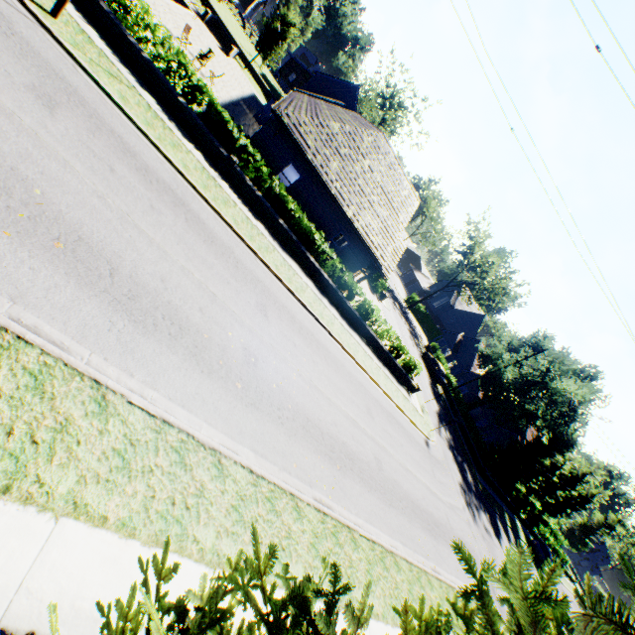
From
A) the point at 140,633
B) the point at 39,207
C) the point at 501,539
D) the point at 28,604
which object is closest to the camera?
the point at 28,604

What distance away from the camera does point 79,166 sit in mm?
7762

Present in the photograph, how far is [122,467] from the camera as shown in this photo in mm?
5129

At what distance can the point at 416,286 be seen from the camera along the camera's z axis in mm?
75125

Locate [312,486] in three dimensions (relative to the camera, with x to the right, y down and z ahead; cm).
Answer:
(-16, 486, 912)

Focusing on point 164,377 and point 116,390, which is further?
point 164,377

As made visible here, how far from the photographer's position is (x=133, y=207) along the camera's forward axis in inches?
340

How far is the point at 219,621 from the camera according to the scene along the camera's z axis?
2367 millimetres

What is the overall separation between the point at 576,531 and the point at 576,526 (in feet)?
7.98

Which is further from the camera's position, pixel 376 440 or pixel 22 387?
pixel 376 440

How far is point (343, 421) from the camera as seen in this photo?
12898 millimetres

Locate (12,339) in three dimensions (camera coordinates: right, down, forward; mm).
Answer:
(-4557, 333, 4742)

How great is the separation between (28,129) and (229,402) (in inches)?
300

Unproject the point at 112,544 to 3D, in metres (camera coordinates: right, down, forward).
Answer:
(-2.93, 3.24, 4.54)

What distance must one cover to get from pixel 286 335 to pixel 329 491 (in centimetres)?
557

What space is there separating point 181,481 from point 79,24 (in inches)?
595

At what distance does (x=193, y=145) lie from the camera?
1386cm

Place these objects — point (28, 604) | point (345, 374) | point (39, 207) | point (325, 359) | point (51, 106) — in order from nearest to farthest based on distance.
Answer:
point (28, 604) < point (39, 207) < point (51, 106) < point (325, 359) < point (345, 374)

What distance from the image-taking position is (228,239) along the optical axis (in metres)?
12.4

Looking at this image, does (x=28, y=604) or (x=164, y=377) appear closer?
(x=28, y=604)

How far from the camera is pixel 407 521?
43.4ft

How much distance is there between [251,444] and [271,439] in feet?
2.70

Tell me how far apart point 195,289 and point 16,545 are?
6.44m
